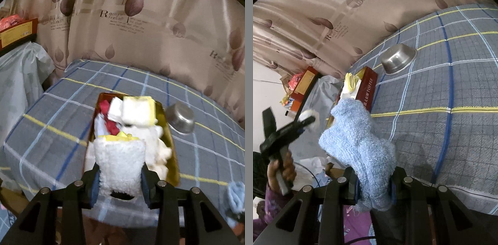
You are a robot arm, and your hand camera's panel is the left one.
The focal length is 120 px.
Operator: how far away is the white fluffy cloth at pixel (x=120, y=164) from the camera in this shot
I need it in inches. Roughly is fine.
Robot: The white fluffy cloth at pixel (x=120, y=164) sits about 4 inches away.
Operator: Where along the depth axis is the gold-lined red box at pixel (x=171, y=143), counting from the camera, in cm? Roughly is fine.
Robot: About 23 centimeters from the camera.
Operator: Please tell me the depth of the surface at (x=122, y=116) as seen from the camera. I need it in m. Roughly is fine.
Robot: Its depth is about 0.26 meters.
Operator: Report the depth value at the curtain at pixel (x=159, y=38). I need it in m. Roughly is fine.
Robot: Maybe 0.38 meters.
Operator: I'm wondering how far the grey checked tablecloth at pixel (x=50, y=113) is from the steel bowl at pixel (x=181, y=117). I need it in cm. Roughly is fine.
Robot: ~38 centimeters
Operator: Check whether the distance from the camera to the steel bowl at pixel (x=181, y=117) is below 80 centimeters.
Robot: Yes.
